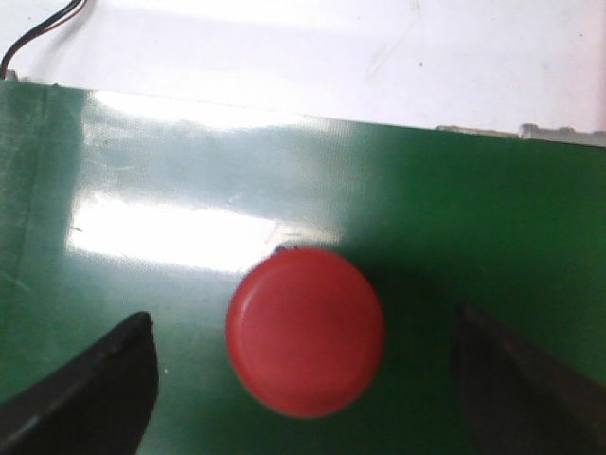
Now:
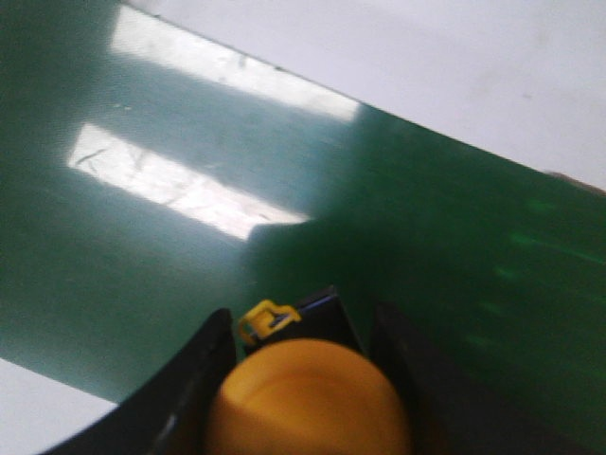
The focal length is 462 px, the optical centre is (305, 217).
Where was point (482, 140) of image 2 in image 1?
[388, 116]
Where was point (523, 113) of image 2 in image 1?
[420, 80]
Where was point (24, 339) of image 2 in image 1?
out of view
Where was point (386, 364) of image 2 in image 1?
on the gripper
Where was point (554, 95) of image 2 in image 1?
[445, 56]
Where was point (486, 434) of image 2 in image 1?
on the gripper
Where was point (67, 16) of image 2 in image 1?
out of view
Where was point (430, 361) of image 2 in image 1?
on the gripper
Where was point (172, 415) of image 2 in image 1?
on the gripper
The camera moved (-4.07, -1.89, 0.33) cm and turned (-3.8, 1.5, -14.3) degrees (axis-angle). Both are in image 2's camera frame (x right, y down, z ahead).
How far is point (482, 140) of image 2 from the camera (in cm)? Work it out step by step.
Same point in image 1: (388, 116)
Lens distortion: small
Corrected for the turn = (388, 116) rotated by (3.8, -1.5, 14.3) degrees = (403, 107)
Shift in x = 403 − 482 = -79 px
Pixels from centre = 403 − 305 = 98 px
Depth = (focal length × move right − pixels from centre × move ahead) / shift = (462 × (-4.07) − 98 × 0.33) / (-79) = (-1880.34 − 32.34) / (-79) = -1912.68 / (-79) = 24.2 cm
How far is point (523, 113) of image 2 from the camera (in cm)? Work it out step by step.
Same point in image 1: (420, 80)
Lens distortion: small
Corrected for the turn = (420, 80) rotated by (3.8, -1.5, 14.3) degrees = (444, 79)
Shift in x = 444 − 523 = -79 px
Pixels from centre = 444 − 305 = 139 px
Depth = (focal length × move right − pixels from centre × move ahead) / shift = (462 × (-4.07) − 139 × 0.33) / (-79) = (-1880.34 − 45.87) / (-79) = -1926.21 / (-79) = 24.4 cm
